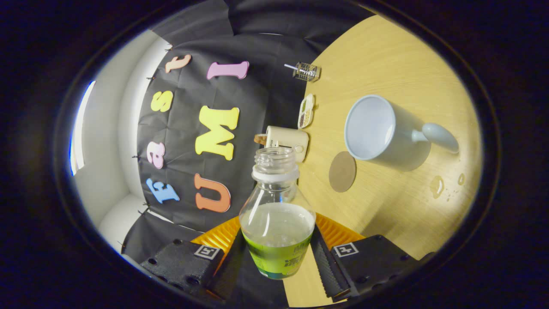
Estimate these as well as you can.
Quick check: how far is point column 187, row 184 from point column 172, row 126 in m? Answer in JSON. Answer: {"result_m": 0.499}
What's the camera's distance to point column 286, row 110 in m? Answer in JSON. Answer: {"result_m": 0.767}
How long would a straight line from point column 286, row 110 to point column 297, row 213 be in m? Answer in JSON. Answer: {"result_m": 0.769}
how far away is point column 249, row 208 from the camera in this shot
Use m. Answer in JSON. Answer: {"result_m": 0.093}
